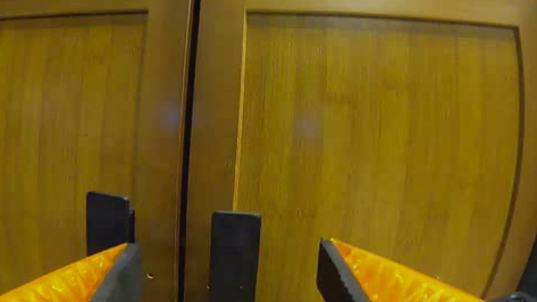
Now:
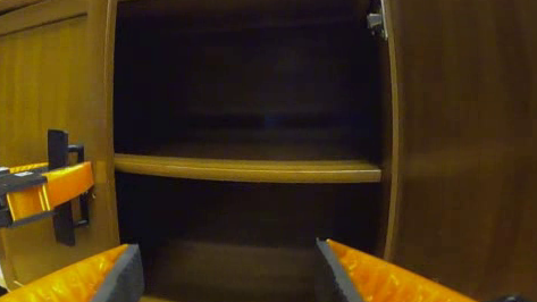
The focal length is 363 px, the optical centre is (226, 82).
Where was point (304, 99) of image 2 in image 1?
hidden
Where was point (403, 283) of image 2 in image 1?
on the gripper
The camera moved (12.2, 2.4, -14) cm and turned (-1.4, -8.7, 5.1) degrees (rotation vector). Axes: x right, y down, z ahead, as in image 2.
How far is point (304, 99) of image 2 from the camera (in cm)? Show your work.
Same point in image 1: hidden, so can't triangulate
Depth ≈ 70.2 cm
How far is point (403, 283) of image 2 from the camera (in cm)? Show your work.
Same point in image 1: it moves with the camera, so can't triangulate
Depth ≈ 9.5 cm
